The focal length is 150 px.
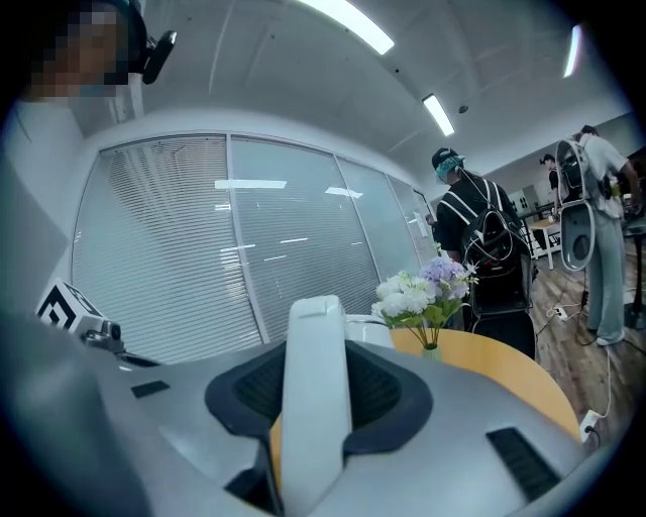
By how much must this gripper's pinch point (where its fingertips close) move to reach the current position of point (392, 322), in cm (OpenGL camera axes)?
(13.3, -6.1, -14.7)

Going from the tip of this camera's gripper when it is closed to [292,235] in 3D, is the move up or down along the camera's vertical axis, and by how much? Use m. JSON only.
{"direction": "up", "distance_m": 0.212}

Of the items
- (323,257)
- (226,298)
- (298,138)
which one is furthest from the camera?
(298,138)

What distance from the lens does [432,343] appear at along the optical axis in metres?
0.27

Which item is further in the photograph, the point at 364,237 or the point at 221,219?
the point at 364,237

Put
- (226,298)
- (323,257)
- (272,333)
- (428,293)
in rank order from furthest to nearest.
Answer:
(323,257) > (272,333) > (226,298) > (428,293)

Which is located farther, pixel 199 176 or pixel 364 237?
pixel 364 237

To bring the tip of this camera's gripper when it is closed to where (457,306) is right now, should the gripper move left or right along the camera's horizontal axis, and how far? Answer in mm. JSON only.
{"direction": "right", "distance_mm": 270}

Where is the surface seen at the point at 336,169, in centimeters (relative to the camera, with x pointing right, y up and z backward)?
(13.3, 91.9, -139.7)

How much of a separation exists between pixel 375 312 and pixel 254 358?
0.28 m

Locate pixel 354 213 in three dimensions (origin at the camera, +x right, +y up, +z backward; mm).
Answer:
(292, 436, -1367)

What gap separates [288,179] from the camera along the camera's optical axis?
104.9 centimetres

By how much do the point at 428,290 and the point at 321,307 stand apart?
233 mm

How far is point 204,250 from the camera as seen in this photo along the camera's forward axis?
667mm

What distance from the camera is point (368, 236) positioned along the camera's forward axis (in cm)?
140.0

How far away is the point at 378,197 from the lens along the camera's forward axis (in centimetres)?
169.2

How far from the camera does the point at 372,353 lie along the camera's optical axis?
0.07 meters

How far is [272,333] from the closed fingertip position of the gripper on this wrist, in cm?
79.1

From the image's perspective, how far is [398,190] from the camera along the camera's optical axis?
2129mm

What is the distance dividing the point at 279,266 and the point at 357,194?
3.672 ft

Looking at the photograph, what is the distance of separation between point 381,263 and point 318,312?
1428 millimetres

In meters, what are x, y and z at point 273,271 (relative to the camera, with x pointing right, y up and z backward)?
(-0.289, -0.062, -0.848)

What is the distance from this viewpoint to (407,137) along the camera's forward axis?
2.11 meters

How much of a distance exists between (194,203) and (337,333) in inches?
39.36

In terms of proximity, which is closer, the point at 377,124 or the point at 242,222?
the point at 242,222

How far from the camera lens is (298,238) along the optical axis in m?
0.98

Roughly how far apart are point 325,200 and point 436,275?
111.0 centimetres
